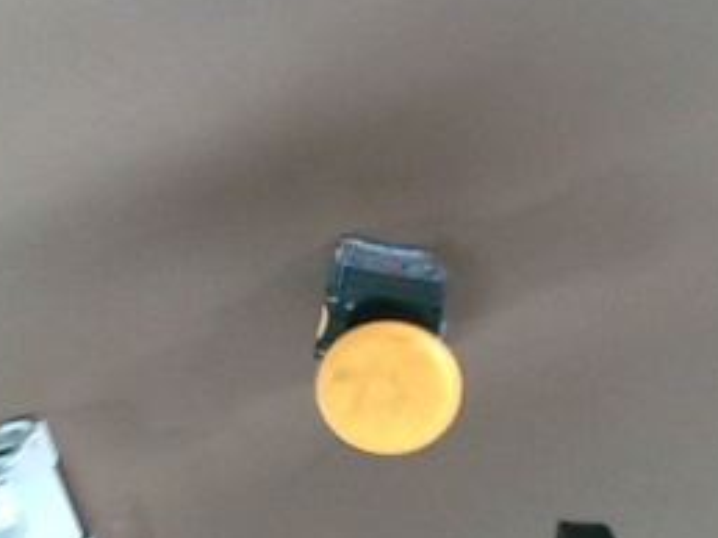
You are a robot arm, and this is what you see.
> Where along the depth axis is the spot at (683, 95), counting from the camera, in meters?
0.347 m
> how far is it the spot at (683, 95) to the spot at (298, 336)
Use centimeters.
15.3 cm
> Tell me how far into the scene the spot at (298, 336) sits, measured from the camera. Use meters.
0.380 m
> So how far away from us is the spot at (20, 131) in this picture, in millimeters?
352 mm
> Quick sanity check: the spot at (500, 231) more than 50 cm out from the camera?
no
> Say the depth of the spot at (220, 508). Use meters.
0.406 m
